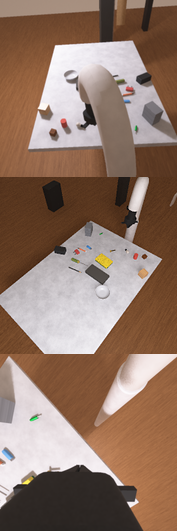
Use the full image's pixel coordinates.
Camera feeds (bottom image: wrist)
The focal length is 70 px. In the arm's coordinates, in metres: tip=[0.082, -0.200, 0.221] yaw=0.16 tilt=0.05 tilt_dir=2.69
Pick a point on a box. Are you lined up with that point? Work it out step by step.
Box: at (0, 409)
Spot straight below the gripper: (85, 449)
Gap right in the image ≈ -0.255 m
Gap up in the image ≈ 0.126 m
Image right, in the arm's axes = (cos(yaw), sin(yaw)) = (cos(0.16), sin(0.16)) = (0.987, 0.159)
Image up, in the arm's axes = (-sin(yaw), cos(yaw)) = (-0.159, 0.987)
Move = gap right × image right + gap up × image up = -0.255 × (0.987, 0.159) + 0.126 × (-0.159, 0.987) = (-0.272, 0.084) m
Target = tip + move = (0.082, -0.200) + (-0.272, 0.084) = (-0.190, -0.116) m
Distance to move = √((-0.272)² + 0.084²) = 0.285 m
Lined up (within 0.02 m)? 0.285 ≥ 0.02, so no
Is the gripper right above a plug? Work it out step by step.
Plug: at (34, 418)
Spot straight below the gripper: (85, 449)
Gap right in the image ≈ -0.173 m
Gap up in the image ≈ 0.107 m
Image right, in the arm's axes = (cos(yaw), sin(yaw)) = (cos(0.16), sin(0.16)) = (0.987, 0.159)
Image up, in the arm's axes = (-sin(yaw), cos(yaw)) = (-0.159, 0.987)
Move = gap right × image right + gap up × image up = -0.173 × (0.987, 0.159) + 0.107 × (-0.159, 0.987) = (-0.188, 0.078) m
Target = tip + move = (0.082, -0.200) + (-0.188, 0.078) = (-0.106, -0.122) m
Distance to move = √((-0.188)² + 0.078²) = 0.204 m
Lined up (within 0.02 m)? 0.204 ≥ 0.02, so no
